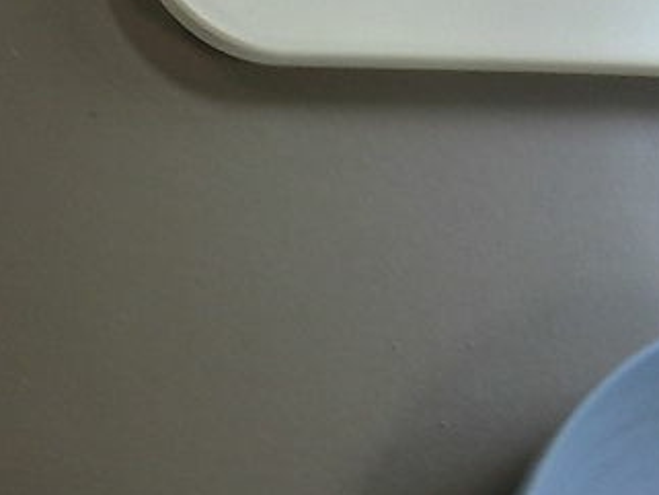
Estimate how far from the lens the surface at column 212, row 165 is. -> 28.0 cm
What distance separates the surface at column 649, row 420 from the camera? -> 29.9 cm
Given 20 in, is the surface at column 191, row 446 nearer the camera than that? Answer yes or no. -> yes
